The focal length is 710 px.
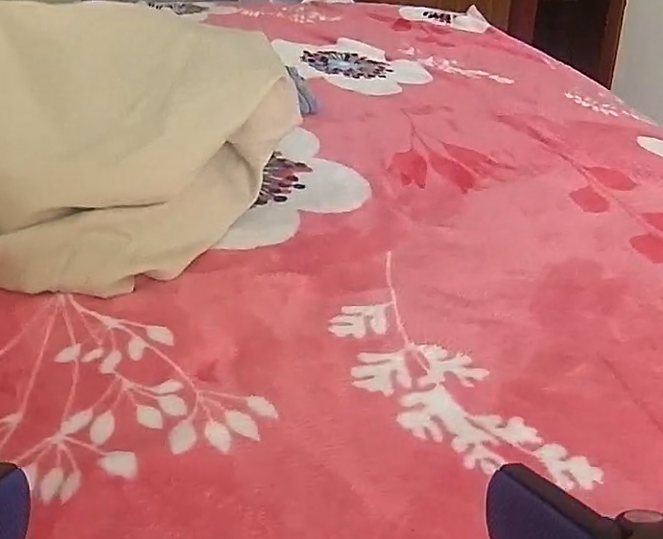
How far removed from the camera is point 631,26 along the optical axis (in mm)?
1998

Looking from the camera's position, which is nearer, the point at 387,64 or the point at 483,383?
the point at 483,383

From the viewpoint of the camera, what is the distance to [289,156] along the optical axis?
0.659 metres

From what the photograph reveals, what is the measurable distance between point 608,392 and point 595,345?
48mm

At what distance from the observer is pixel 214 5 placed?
1318 mm

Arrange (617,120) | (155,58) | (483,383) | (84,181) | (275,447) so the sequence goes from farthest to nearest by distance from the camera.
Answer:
(617,120)
(155,58)
(84,181)
(483,383)
(275,447)

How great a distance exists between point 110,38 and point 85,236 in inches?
7.08

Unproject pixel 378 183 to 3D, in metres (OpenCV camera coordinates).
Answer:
(0.041, -0.075, 0.621)

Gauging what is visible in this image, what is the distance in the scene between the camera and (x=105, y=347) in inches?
15.04

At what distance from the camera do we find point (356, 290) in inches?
18.24

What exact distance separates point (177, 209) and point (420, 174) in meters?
0.250

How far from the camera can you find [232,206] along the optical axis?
20.15 inches

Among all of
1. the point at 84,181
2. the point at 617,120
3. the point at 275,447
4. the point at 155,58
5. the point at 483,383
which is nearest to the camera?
the point at 275,447

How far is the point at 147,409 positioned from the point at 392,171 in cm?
37.9

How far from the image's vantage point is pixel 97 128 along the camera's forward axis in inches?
18.96

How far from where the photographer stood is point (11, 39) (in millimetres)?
482

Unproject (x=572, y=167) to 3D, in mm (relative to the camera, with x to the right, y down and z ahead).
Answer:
(250, -107, 709)

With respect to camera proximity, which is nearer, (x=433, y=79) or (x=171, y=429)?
(x=171, y=429)

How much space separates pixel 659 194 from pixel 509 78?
15.11 inches

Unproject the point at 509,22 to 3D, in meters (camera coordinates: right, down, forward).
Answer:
(0.741, -1.012, 2.767)

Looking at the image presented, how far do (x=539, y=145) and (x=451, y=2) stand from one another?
2.011 meters

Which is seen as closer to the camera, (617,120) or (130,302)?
(130,302)

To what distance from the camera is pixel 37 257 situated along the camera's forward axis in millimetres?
431
